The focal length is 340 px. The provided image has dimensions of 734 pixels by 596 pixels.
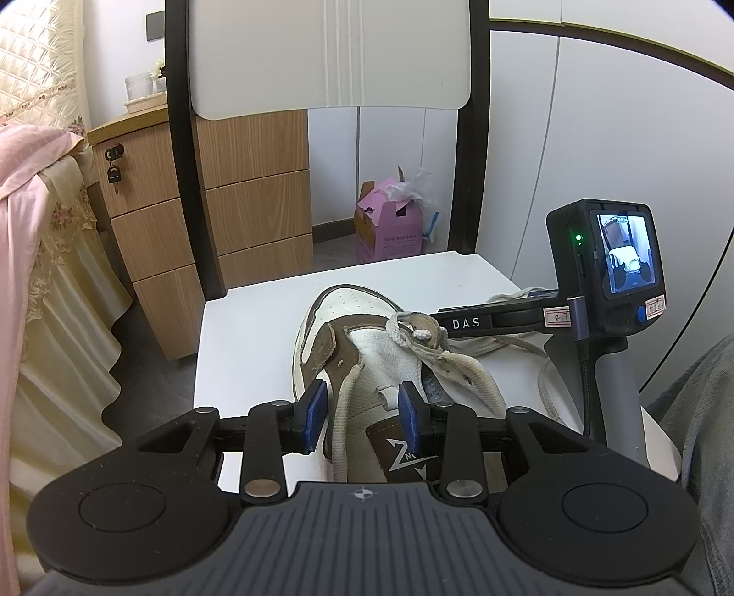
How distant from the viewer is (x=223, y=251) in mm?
647

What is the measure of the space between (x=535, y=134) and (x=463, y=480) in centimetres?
62.5

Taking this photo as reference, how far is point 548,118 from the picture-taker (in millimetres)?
462

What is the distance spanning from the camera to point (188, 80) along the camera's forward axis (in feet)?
0.765

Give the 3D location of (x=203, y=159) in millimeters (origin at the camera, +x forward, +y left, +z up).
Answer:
(522, 282, 261)

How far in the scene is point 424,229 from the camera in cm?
85.0

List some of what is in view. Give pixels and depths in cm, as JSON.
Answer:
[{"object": "white chair seat", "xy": [258, 329], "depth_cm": 31.2}]

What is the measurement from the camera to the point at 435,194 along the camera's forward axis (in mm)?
820

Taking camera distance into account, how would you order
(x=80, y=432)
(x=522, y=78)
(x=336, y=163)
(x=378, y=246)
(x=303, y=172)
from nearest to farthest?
1. (x=80, y=432)
2. (x=522, y=78)
3. (x=303, y=172)
4. (x=378, y=246)
5. (x=336, y=163)

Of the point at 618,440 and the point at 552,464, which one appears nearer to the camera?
the point at 552,464

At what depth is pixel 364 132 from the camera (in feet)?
3.434

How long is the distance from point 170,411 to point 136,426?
0.094m

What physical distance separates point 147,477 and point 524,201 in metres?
0.678

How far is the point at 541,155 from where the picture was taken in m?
0.507

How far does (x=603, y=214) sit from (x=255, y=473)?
19.9 centimetres

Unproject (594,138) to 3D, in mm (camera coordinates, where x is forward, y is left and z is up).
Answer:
(398, -358, 262)

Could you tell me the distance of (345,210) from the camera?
1250 millimetres

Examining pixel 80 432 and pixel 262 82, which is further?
pixel 80 432
